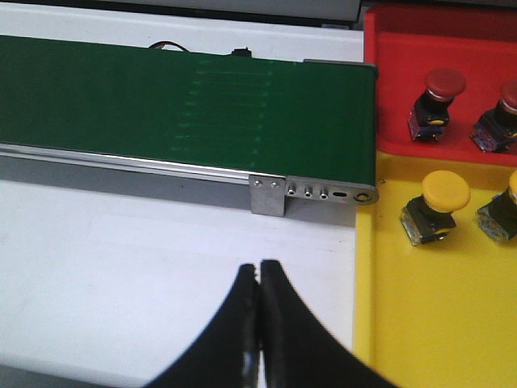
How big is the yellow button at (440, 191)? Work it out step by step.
Real size ≈ 3.5 cm
Edge pixels: (423, 191), (469, 191)
Size in the image = 469 − 423 = 46 px
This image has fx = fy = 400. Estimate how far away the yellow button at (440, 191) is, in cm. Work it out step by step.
Distance = focal length × real size ÷ size in the image = 400 × 3.5 ÷ 46 = 30.4 cm
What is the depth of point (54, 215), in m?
0.414
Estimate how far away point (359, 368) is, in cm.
6.4
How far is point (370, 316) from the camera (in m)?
0.327
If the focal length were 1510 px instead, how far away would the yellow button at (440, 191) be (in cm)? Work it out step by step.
Distance = focal length × real size ÷ size in the image = 1510 × 3.5 ÷ 46 = 114.9 cm
